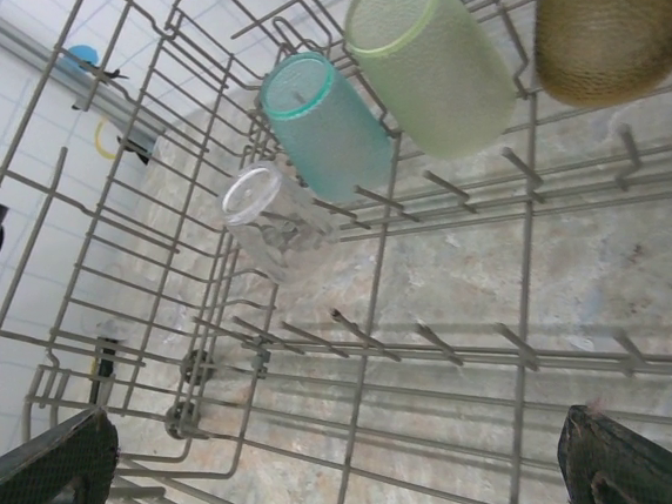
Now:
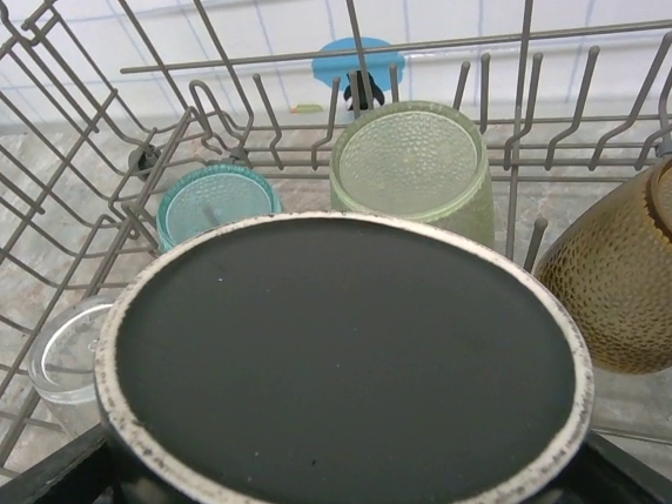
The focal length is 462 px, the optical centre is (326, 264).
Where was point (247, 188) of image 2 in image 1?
[314, 69]
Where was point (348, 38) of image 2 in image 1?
out of view
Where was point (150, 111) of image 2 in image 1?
[260, 65]
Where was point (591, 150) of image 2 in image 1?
out of view
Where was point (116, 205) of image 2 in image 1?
[253, 136]
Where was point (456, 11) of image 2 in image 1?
out of view
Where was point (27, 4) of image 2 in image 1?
[162, 16]
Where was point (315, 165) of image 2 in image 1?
hidden
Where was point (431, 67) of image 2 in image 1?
out of view
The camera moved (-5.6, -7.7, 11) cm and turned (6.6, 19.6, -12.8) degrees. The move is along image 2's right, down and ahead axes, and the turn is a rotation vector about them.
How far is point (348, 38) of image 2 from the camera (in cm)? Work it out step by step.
In image 1: out of view, so can't triangulate
Depth ≈ 41.1 cm
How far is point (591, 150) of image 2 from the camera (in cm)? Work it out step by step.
In image 1: out of view, so can't triangulate
Depth ≈ 34.3 cm
